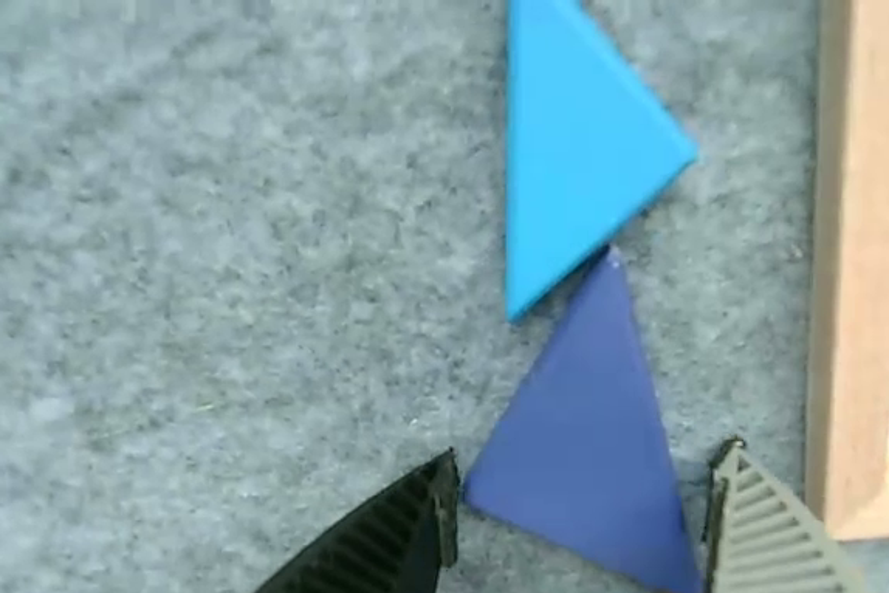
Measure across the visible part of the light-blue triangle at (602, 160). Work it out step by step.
Actual size ≈ 2.3 cm
Opposite edges: (507, 160), (691, 160)
Apparent size = 691 - 507 = 184 px
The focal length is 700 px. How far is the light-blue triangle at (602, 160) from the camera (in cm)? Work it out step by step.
Depth = focal length · actual size / apparent size = 700 · 2.3 / 184 = 8.7 cm
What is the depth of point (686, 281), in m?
0.107
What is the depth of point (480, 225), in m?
0.104
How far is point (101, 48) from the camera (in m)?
0.094
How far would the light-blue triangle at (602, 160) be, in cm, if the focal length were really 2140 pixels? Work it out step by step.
Depth = focal length · actual size / apparent size = 2140 · 2.3 / 184 = 26.8 cm
